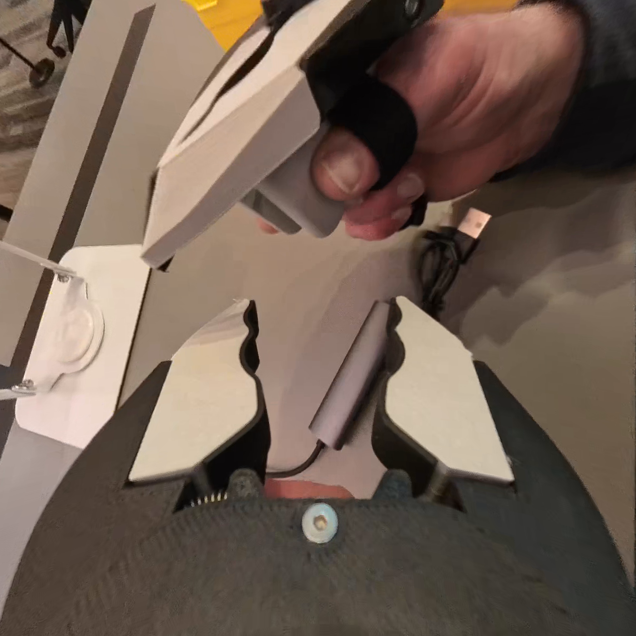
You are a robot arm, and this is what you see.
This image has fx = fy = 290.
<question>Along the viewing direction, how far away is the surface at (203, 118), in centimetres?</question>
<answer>9.1 cm.</answer>
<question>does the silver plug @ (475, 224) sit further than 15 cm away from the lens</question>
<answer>Yep.</answer>
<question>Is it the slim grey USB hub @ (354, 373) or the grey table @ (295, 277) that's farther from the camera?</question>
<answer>The grey table.</answer>
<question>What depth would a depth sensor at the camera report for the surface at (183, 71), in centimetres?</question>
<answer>39.2 cm.</answer>
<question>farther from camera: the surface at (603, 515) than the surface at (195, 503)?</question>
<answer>Yep.</answer>
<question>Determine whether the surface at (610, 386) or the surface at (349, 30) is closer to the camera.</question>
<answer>The surface at (349, 30).</answer>
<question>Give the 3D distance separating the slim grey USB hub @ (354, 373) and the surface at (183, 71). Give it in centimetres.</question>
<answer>46.1 cm.</answer>
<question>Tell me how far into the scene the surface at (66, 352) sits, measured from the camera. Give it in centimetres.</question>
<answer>32.9 cm.</answer>
